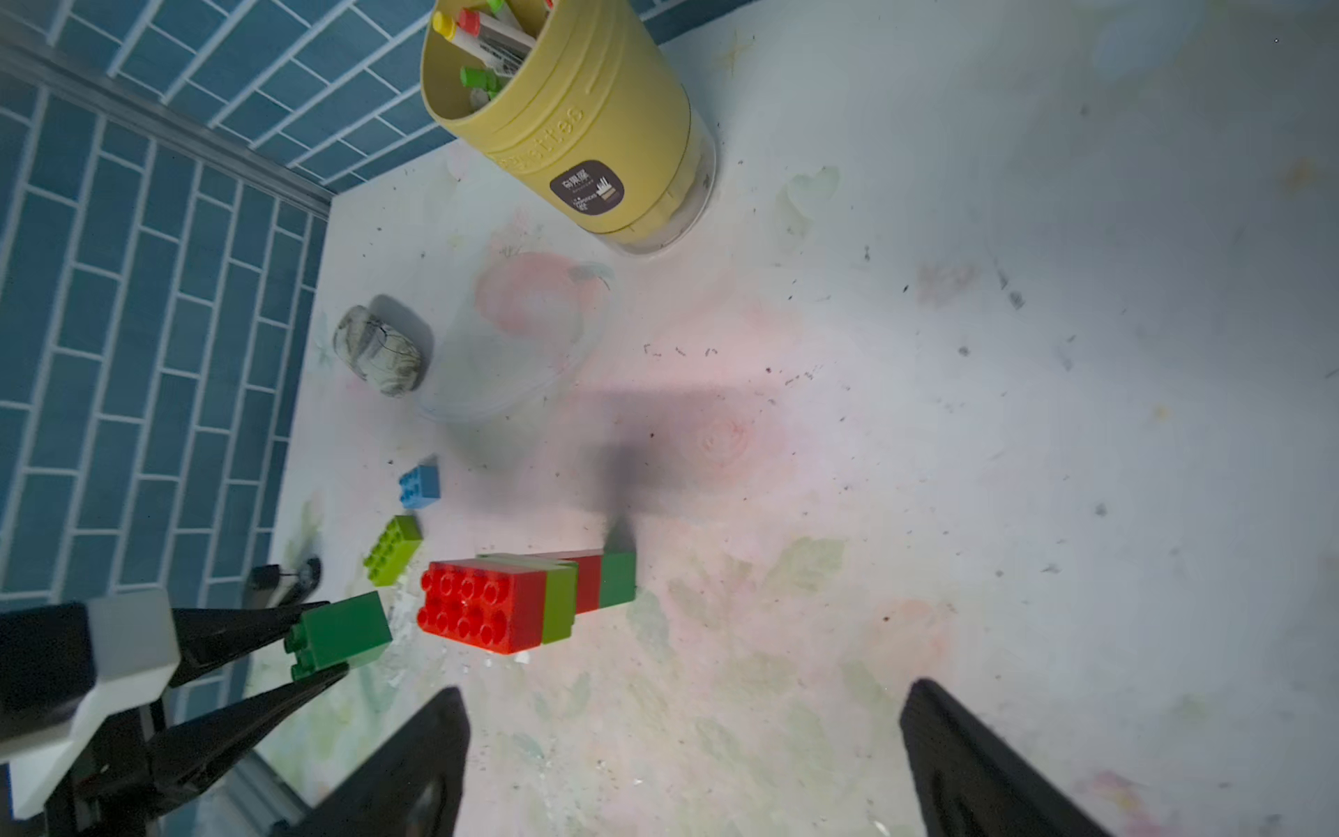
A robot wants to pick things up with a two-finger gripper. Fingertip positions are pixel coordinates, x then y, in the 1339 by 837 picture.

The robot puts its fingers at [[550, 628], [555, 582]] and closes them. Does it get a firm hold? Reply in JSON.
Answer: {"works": false, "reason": "too_narrow"}

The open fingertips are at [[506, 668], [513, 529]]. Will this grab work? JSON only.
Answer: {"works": true}

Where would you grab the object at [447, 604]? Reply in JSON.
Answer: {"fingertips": [[491, 681], [504, 511]]}

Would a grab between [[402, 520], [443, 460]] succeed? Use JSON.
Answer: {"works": false, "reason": "blocked"}

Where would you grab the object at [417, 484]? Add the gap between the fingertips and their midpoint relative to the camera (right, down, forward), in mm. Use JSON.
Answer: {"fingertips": [[421, 460], [430, 515]], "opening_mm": 57, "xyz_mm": [-251, 52, 472]}

